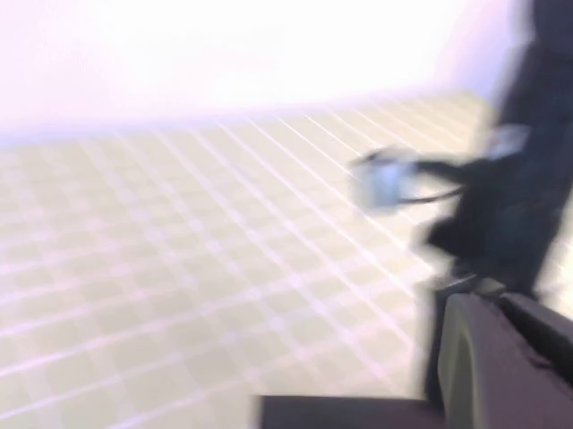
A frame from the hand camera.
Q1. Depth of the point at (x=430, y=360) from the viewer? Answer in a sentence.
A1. From the viewpoint of this photo, the point at (x=430, y=360) is 29.8 centimetres away.

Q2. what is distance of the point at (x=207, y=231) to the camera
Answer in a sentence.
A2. Measured from the camera, the point at (x=207, y=231) is 56.8 centimetres away.

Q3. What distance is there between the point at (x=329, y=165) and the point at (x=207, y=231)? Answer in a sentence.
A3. The vector from the point at (x=329, y=165) to the point at (x=207, y=231) has a length of 22.0 centimetres.

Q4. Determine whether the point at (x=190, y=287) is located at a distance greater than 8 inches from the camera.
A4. yes

